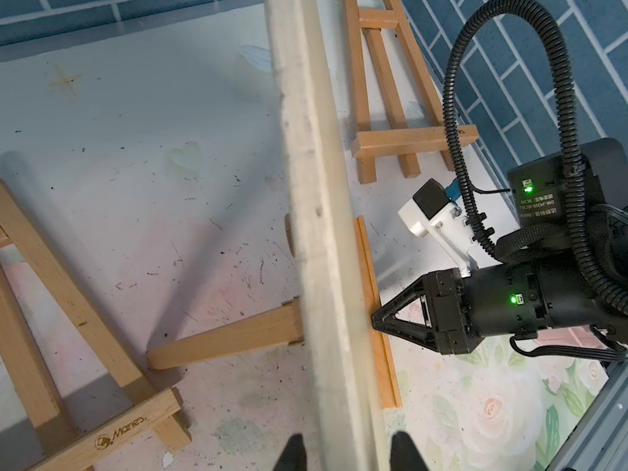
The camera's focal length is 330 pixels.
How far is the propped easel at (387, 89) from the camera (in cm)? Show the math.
Physical size ≈ 22.9 cm
Endpoints: (372, 9), (405, 176)
Size in pixels = √((405 − 372)² + (176 − 9)²) = 170 px
Depth = focal length × physical size / size in pixels = 330 × 22.9 / 170 = 44.5 cm
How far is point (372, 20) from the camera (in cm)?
47.1
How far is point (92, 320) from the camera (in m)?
0.292
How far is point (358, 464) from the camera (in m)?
0.062
